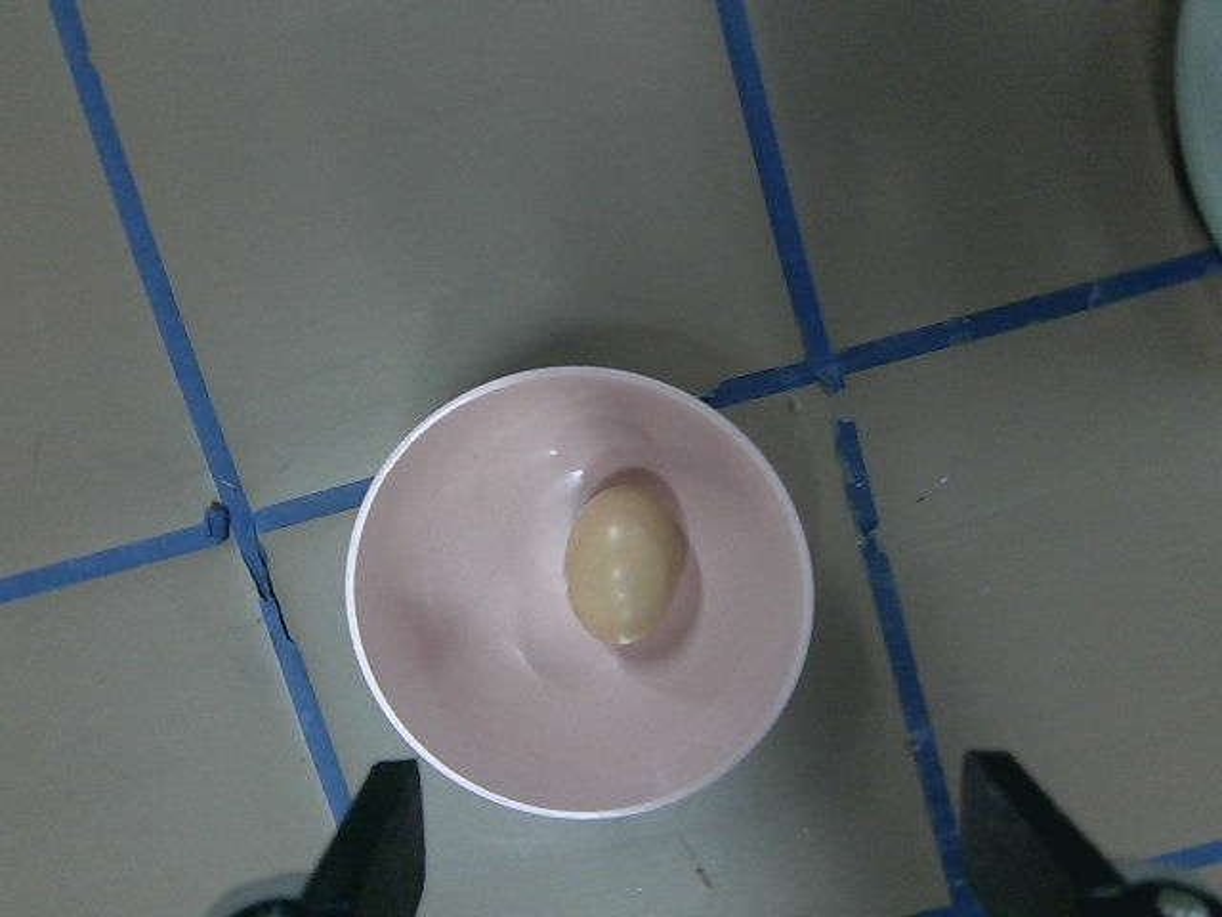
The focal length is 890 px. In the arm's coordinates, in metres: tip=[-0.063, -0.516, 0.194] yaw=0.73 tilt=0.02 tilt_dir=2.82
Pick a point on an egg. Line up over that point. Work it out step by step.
Egg: pixel (625, 553)
Where the gripper would land: (658, 581)
Offset right in the image ~ -0.011 m
Offset up in the image ~ 0.011 m
Image right, in the arm's axes = (cos(yaw), sin(yaw)) = (cos(0.73), sin(0.73)) = (0.745, 0.667)
Image up, in the arm's axes = (-sin(yaw), cos(yaw)) = (-0.667, 0.745)
Move = offset right * image right + offset up * image up = -0.011 * (0.745, 0.667) + 0.011 * (-0.667, 0.745) = (-0.016, 0.001) m
New position = tip + move = (-0.063, -0.516) + (-0.016, 0.001) = (-0.079, -0.515) m
Distance to move = sqrt((-0.016)**2 + 0.001**2) = 0.016 m
Lined up to begin with (within 0.02 m)? 0.016 < 0.02, so yes
